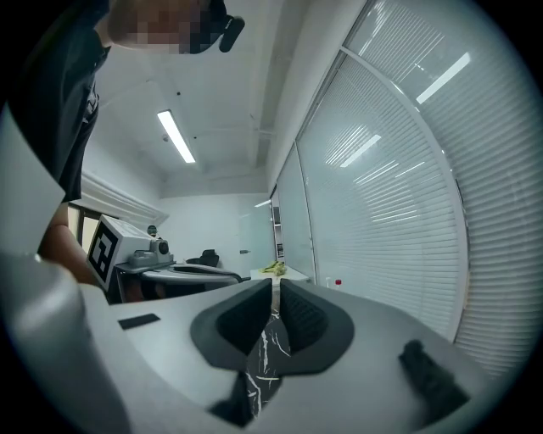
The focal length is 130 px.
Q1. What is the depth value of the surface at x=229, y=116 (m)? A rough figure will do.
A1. roughly 2.1m

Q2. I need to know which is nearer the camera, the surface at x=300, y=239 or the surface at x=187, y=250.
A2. the surface at x=300, y=239

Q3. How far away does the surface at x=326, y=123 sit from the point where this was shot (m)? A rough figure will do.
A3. roughly 0.9m

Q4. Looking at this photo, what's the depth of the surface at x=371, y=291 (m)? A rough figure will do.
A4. roughly 0.6m

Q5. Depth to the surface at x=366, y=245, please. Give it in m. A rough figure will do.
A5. roughly 0.6m

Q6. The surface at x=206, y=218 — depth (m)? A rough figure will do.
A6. roughly 3.1m

